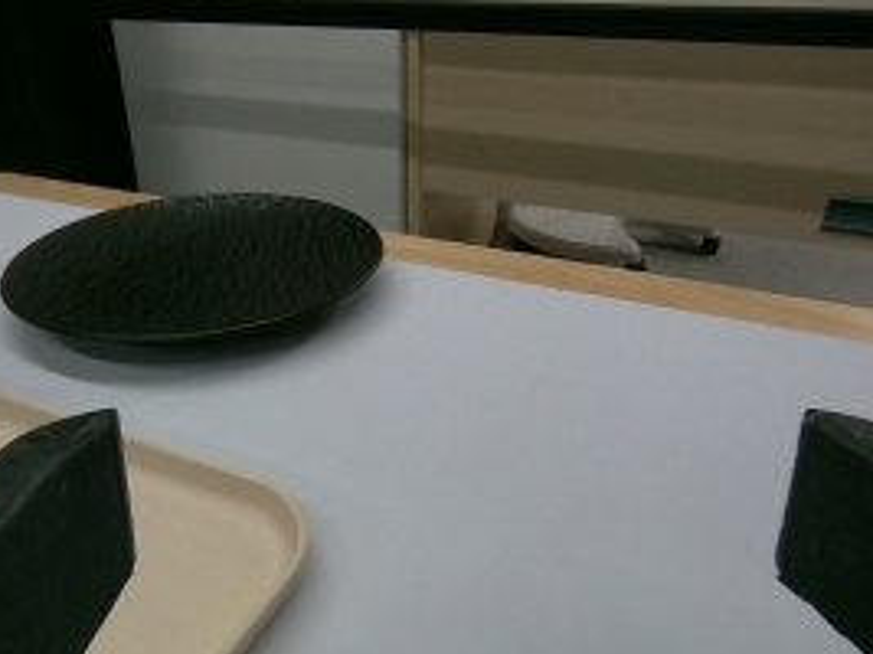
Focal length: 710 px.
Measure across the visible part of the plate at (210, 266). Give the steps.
Physical size: about 20.1 cm
Opposite edges: (0, 284), (381, 252)
Size in the image = sqrt((381 - 0)^2 + (284 - 252)^2) = 382 px
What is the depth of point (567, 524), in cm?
24.4
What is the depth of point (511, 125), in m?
1.358
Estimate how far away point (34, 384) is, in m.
0.326
